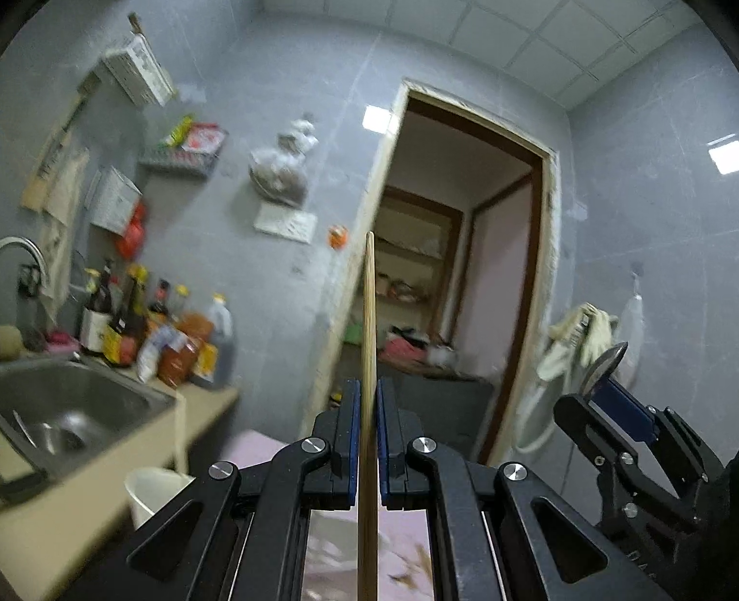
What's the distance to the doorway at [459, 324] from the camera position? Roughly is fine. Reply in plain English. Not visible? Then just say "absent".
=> In camera coordinates, the doorway at [459, 324] has a depth of 78 inches.
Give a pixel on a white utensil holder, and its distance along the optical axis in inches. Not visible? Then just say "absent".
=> [150, 488], 6 inches
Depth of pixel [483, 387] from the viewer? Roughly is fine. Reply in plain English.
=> The picture puts pixel [483, 387] at a depth of 52 inches.
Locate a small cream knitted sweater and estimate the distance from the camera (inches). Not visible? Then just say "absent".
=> absent
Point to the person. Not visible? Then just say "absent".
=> absent
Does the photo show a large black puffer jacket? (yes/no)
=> No
